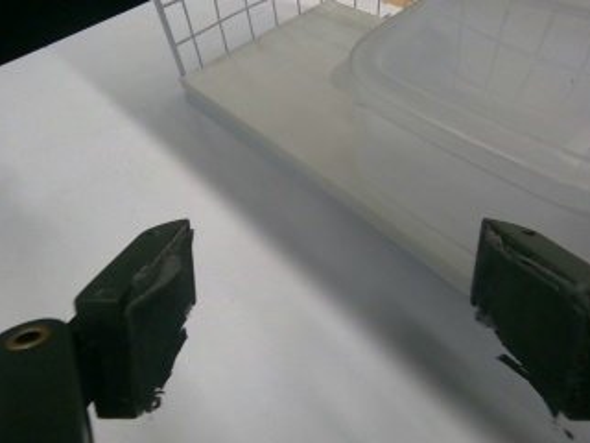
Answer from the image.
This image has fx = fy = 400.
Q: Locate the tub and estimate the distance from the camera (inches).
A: (x=546, y=119), 9 inches
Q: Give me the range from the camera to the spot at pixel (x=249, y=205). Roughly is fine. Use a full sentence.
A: From the viewpoint of this photo, the spot at pixel (x=249, y=205) is 9 inches away.
